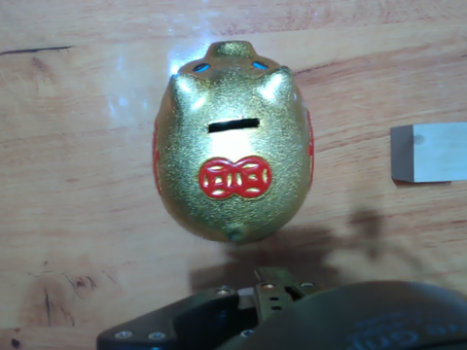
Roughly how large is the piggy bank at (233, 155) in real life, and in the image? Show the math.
True size ≈ 15.7 cm
Endpoints: (233, 41), (233, 241)
Size in pixels = 241 - 41 = 200 px
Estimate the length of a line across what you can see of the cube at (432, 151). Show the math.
True size ≈ 4.8 cm
Endpoints: (432, 124), (433, 181)
Size in pixels = √((433 - 432)² + (181 - 124)²) = 57 px
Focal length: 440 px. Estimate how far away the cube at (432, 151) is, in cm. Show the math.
Distance from the camera = focal length · true size / size in pixels = 440 · 4.8 / 57 = 37.1 cm
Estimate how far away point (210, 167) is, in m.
0.304
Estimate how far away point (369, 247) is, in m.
0.426
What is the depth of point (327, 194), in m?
0.424
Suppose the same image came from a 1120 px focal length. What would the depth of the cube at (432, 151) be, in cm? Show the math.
Distance from the camera = focal length · true size / size in pixels = 1120 · 4.8 / 57 = 94.3 cm
